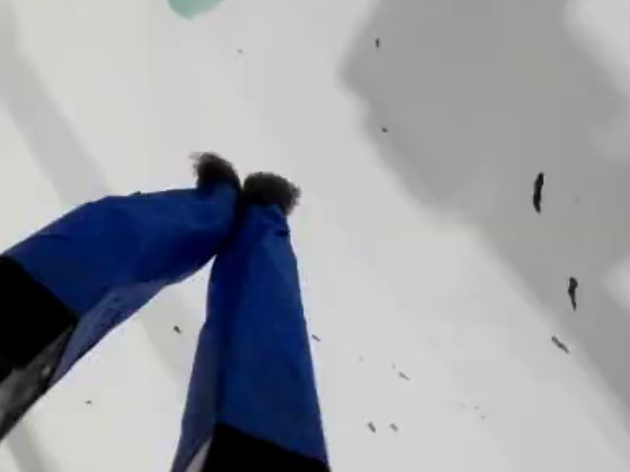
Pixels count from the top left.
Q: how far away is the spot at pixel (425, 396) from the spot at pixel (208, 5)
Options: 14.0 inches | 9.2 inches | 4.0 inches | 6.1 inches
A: 6.1 inches
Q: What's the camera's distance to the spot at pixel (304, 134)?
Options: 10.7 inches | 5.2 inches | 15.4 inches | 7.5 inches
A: 10.7 inches
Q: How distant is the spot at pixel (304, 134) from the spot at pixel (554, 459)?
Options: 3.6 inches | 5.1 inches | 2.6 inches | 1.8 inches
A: 5.1 inches
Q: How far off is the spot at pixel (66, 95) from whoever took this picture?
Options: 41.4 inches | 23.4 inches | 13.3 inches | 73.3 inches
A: 13.3 inches
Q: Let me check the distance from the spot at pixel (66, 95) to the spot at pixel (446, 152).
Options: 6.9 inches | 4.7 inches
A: 6.9 inches
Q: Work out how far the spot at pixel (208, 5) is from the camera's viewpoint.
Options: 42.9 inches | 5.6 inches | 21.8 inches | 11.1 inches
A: 11.1 inches
